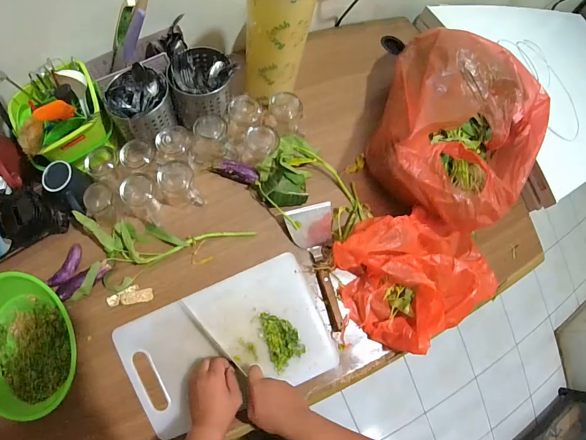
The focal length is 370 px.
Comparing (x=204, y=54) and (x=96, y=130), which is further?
(x=204, y=54)

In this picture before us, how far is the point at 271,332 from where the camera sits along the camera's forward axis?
2.075ft

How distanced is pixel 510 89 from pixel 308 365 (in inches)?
26.80

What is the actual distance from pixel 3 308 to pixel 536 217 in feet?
7.16

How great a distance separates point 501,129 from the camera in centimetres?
64.5

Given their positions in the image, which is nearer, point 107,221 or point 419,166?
point 419,166

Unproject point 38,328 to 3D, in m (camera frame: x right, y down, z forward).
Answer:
(-0.473, 0.187, 0.553)

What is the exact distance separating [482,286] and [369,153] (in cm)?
34.0

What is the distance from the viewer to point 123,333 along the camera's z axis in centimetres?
60.4

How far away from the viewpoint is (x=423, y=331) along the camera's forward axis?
0.60m

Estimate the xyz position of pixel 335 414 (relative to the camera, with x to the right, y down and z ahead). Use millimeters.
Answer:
(183, 740, 1295)

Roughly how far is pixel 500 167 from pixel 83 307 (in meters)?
0.86

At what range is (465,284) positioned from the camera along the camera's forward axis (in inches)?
24.10

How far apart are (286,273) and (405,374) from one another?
3.163 feet

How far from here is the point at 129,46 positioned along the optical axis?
524mm

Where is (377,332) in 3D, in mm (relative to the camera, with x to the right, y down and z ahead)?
(162, 205, 661)

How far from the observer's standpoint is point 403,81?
67.6 centimetres

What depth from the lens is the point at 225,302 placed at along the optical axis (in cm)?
64.6

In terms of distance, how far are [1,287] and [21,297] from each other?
5.2 cm

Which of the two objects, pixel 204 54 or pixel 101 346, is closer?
pixel 101 346

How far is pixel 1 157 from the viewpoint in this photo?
554mm
